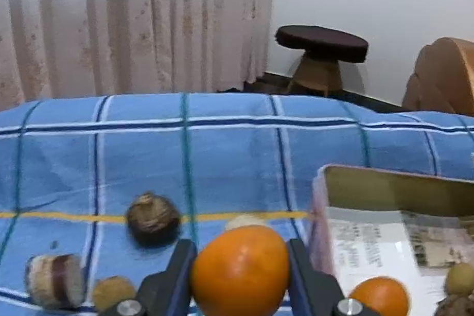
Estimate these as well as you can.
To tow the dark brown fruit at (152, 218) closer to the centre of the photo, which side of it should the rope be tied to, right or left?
right
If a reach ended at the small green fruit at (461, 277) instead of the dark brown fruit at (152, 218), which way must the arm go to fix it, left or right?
left
